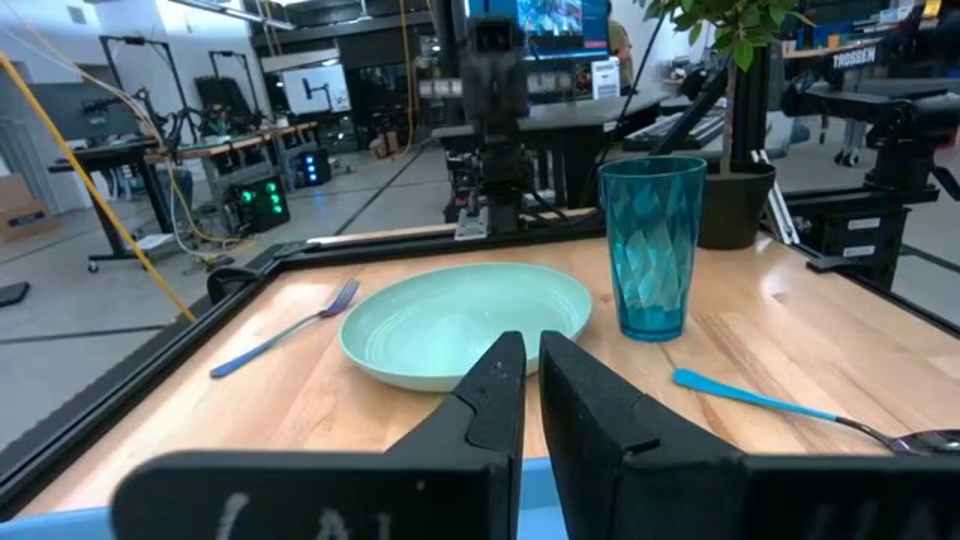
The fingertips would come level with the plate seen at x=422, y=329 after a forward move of 0.366 meters.
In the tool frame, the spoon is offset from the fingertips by 0.258 meters to the right, 0.135 meters down and 0.139 meters forward.
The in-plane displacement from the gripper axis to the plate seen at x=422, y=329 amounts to 0.077 meters to the left and 0.174 meters down.
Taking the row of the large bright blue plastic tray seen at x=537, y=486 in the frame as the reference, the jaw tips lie above it.
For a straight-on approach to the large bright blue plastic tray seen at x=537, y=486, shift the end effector 0.022 meters to the right and 0.165 meters down.
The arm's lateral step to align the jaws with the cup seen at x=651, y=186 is 0.121 meters to the right.
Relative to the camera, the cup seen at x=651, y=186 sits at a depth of 0.384 meters.
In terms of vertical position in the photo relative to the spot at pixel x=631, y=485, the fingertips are further up.
